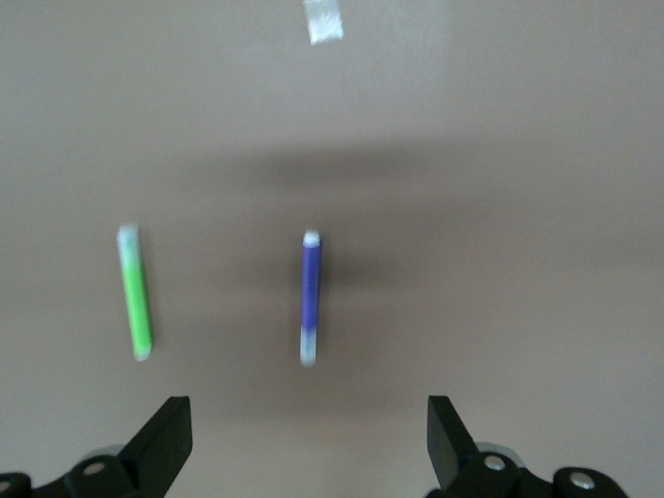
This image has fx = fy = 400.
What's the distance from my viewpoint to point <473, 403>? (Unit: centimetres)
around 42.7 cm

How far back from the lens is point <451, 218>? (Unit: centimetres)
around 35.0 cm

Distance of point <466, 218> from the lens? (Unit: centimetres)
around 35.0 cm

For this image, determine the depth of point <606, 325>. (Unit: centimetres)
around 38.8 cm

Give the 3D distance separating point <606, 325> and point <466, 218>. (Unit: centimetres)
around 18.5 cm

